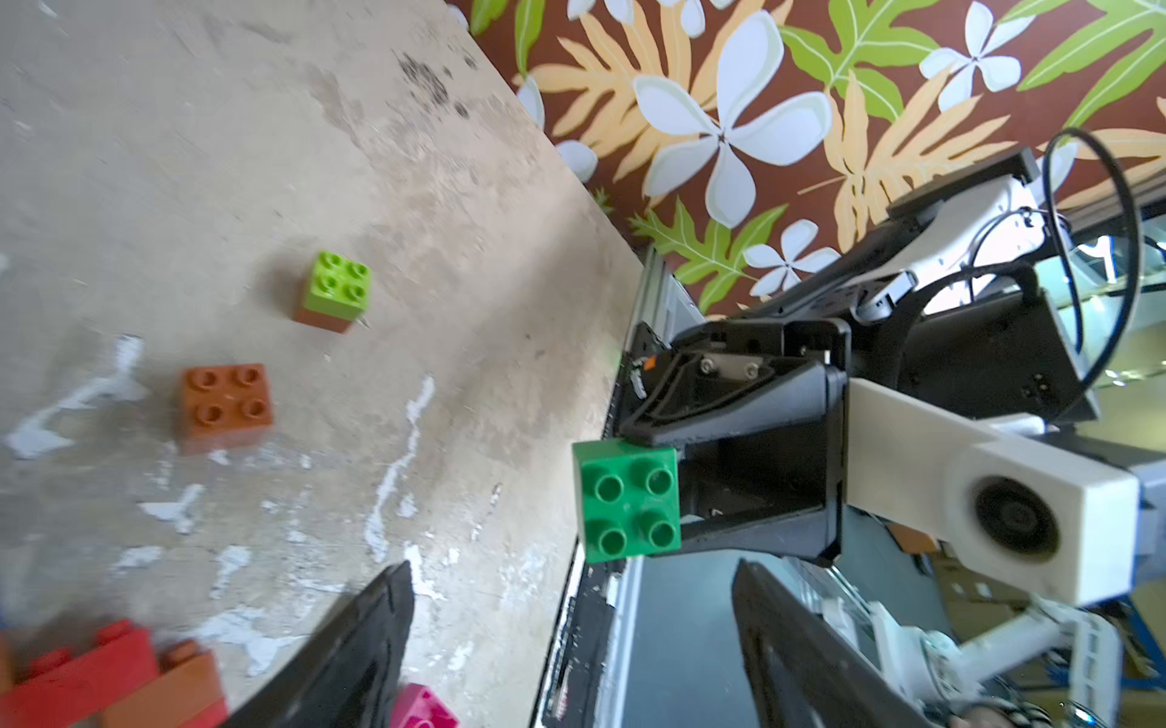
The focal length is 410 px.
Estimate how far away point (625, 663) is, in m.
0.366
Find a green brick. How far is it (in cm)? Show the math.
Pixel: (625, 476)
Edge pixels: (575, 502), (678, 496)
Span in pixels = sqrt((678 - 575)**2 + (502 - 496)**2) = 103 px
Real span ~ 3.4 cm
Depth = focal length * real span / span in pixels = 410 * 3.4 / 103 = 13.5 cm
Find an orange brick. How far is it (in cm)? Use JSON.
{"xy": [225, 398], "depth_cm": 19.7}
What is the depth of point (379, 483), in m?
0.271
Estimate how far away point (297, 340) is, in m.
0.265
